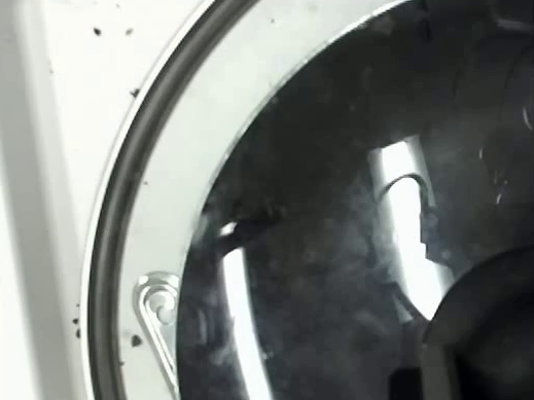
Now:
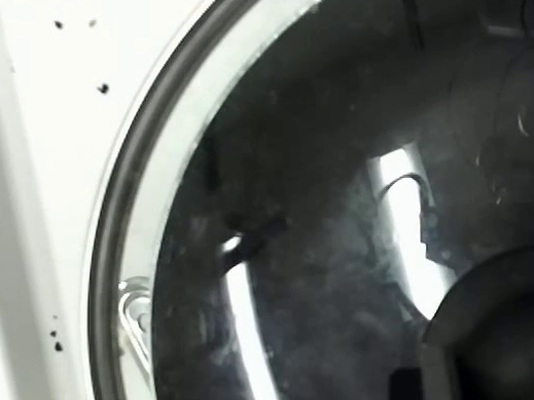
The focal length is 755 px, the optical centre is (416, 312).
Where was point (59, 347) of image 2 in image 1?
[79, 334]
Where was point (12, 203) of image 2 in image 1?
[44, 197]
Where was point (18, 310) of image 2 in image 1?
[44, 299]
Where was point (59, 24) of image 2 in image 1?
[97, 31]
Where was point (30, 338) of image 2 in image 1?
[54, 327]
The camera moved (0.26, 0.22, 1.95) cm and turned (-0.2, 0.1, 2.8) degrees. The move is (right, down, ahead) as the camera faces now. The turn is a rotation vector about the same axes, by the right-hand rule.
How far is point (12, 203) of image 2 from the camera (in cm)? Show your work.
Match in image 1: (44, 197)
Lens distortion: small
Without the rotation = (44, 197) rotated by (0.2, -0.1, -2.8) degrees = (37, 213)
Shift in x = 37 - 12 = 25 px
Pixels from centre = 37 - 416 = -379 px
Depth = (focal length × move right - pixels from centre × move ahead) / shift = (755 × 0.26 - (-379) × 1.95) / 25 = (196.3 - (-739.05)) / 25 = 935.35 / 25 = 37.4 cm
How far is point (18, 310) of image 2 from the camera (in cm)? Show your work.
Match in image 1: (44, 299)
Lens distortion: small
Without the rotation = (44, 299) rotated by (0.2, -0.1, -2.8) degrees = (42, 315)
Shift in x = 42 - 18 = 24 px
Pixels from centre = 42 - 416 = -374 px
Depth = (focal length × move right - pixels from centre × move ahead) / shift = (755 × 0.26 - (-374) × 1.95) / 24 = (196.3 - (-729.3)) / 24 = 925.6 / 24 = 38.6 cm
